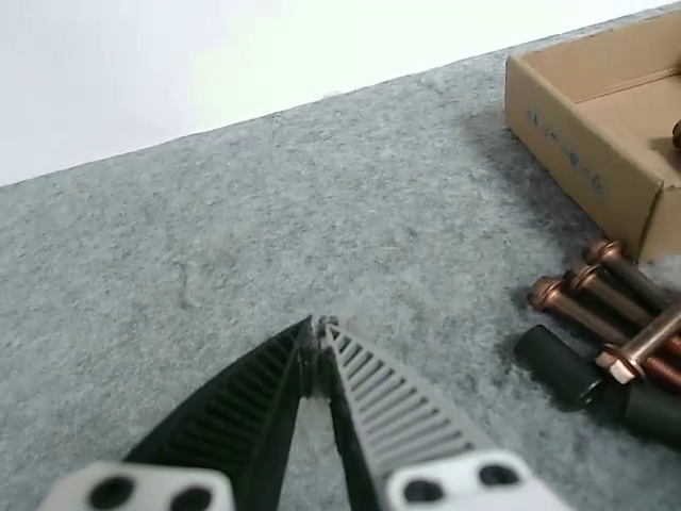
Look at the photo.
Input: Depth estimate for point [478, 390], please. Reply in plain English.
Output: Point [478, 390] lies at roughly 213 mm from the camera.
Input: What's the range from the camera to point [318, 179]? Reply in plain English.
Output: Relative to the camera, point [318, 179] sits at a depth of 362 mm.
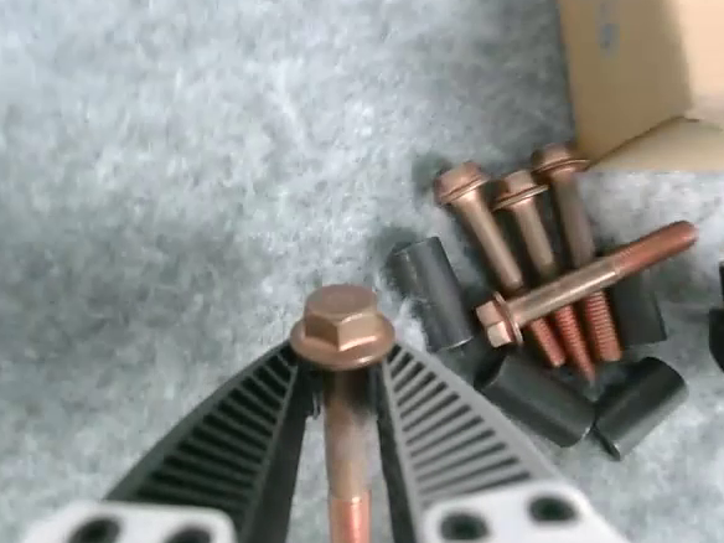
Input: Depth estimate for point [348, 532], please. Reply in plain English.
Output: Point [348, 532] lies at roughly 141 mm from the camera.
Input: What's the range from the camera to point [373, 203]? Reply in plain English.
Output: Relative to the camera, point [373, 203] sits at a depth of 197 mm.
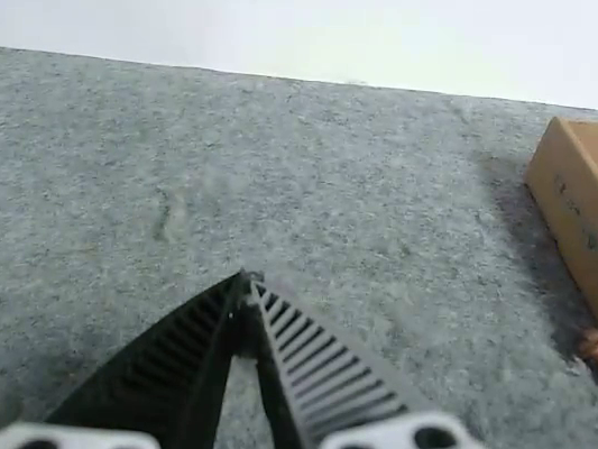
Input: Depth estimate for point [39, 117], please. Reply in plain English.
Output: Point [39, 117] lies at roughly 377 mm from the camera.
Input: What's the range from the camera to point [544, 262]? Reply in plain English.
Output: Relative to the camera, point [544, 262] sits at a depth of 310 mm.
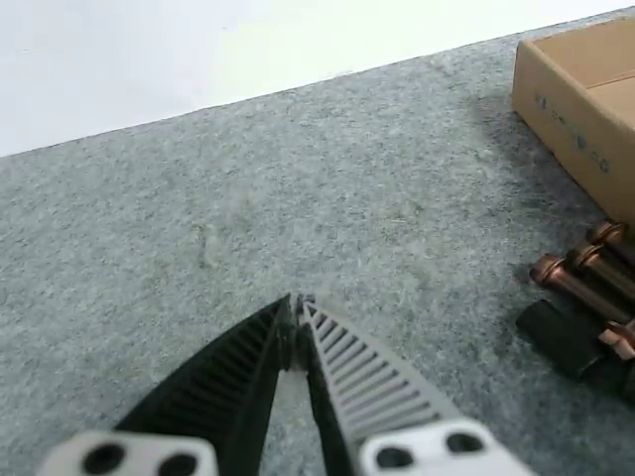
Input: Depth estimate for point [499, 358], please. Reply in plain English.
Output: Point [499, 358] lies at roughly 208 mm from the camera.
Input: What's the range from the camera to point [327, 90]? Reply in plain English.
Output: Relative to the camera, point [327, 90] sits at a depth of 430 mm.
